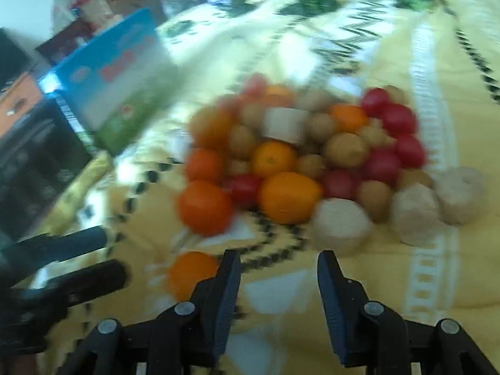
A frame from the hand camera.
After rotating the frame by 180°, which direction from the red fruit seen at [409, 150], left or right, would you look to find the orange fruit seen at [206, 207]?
Right.
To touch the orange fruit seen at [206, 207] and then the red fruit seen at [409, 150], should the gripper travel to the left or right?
Right.
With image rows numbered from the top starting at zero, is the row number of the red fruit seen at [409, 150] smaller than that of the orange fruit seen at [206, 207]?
Yes.
